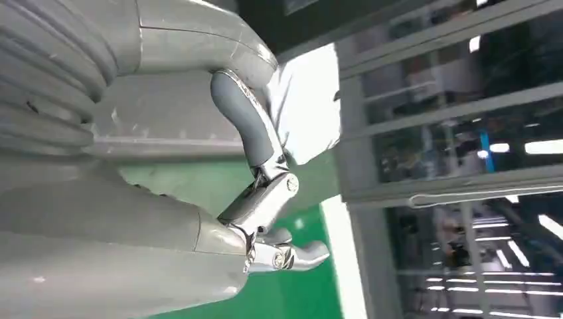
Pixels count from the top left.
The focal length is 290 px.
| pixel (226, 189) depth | 0.441 m |
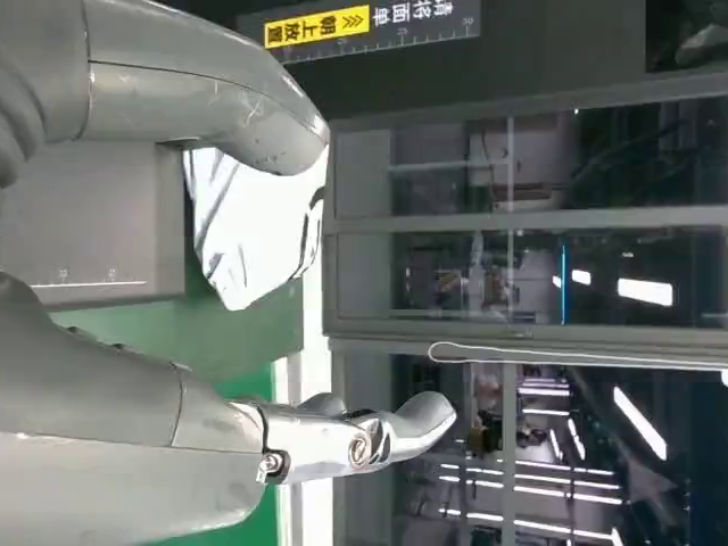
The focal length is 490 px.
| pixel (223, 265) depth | 0.537 m |
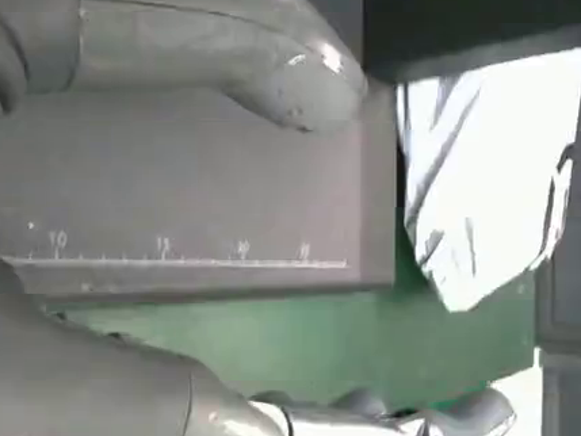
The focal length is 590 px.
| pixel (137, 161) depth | 0.276 m |
